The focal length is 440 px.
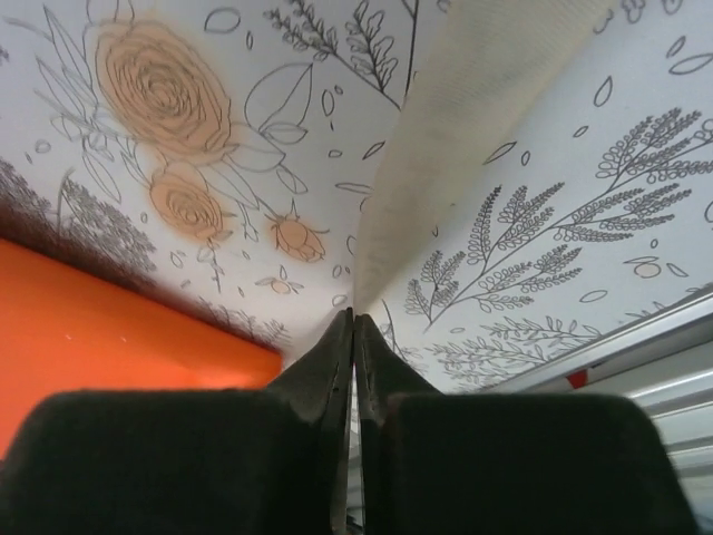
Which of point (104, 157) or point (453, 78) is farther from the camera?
point (104, 157)

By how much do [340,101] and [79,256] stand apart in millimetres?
152

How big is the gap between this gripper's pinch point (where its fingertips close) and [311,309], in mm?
29

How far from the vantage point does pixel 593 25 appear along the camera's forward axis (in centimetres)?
7.9

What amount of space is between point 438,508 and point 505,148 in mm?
89

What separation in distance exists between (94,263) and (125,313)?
0.03m

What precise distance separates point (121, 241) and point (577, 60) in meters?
0.17

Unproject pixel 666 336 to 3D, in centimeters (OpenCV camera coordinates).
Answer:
(9.5, 2.2, 13.4)

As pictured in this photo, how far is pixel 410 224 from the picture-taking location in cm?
12.7

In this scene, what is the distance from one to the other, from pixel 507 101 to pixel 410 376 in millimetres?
61

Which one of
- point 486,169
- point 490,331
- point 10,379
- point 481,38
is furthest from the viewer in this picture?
point 10,379

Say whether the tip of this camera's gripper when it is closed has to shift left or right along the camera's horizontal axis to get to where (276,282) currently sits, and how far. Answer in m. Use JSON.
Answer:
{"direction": "left", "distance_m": 0.029}

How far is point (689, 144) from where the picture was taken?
9.0 cm

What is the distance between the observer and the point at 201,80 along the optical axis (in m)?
0.11

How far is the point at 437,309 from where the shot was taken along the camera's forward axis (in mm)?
152

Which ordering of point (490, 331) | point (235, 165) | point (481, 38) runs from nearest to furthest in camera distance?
point (481, 38)
point (235, 165)
point (490, 331)

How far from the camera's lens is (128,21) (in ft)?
0.34

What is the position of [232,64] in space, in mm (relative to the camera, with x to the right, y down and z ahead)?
(-30, -48, 103)

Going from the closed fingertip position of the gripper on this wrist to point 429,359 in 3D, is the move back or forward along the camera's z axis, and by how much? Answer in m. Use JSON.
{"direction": "forward", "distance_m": 0.029}

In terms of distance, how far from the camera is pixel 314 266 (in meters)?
0.15

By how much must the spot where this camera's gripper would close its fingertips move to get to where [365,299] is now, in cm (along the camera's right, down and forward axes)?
(0.4, -0.7, 0.9)

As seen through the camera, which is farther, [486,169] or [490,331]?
[490,331]

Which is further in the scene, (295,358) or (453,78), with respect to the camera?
(295,358)

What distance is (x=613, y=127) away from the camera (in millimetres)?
91

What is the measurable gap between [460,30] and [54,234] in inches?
7.11

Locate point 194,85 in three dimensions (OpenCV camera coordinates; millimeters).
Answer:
(-42, -46, 110)

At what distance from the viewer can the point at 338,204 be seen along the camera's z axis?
0.13 meters
